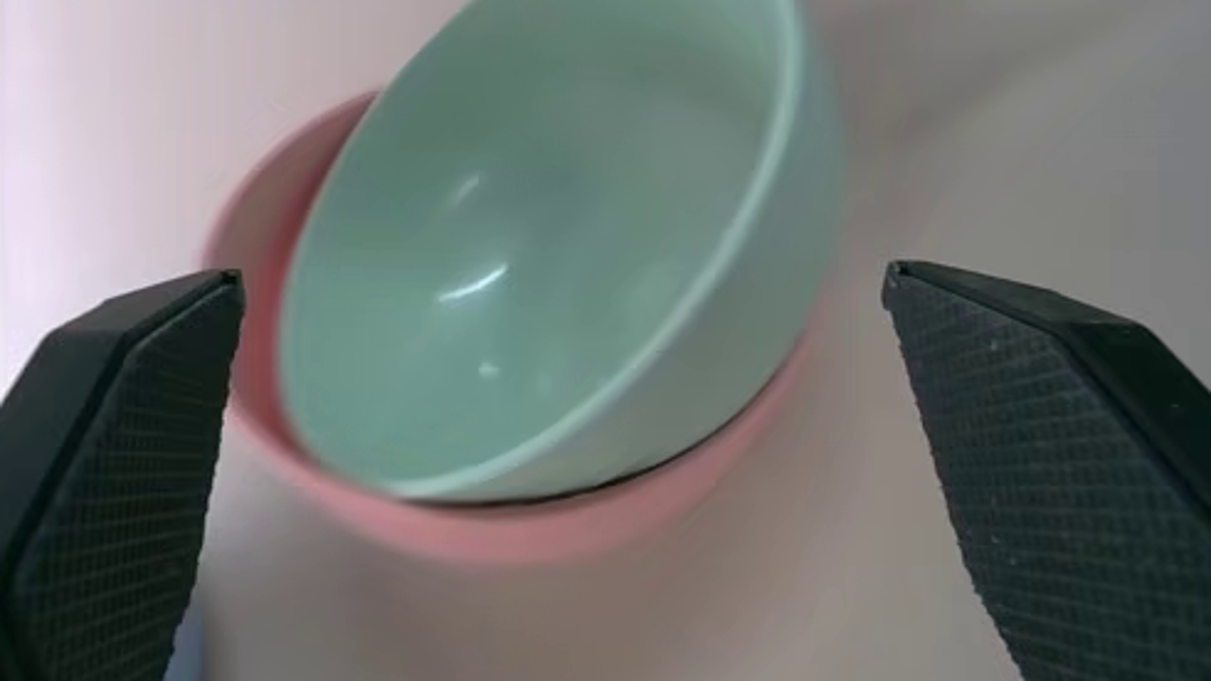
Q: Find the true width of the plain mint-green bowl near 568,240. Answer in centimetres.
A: 12.2 centimetres, roughly.
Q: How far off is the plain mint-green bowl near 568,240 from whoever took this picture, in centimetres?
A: Roughly 24.0 centimetres.
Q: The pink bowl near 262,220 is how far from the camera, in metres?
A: About 0.241 metres.
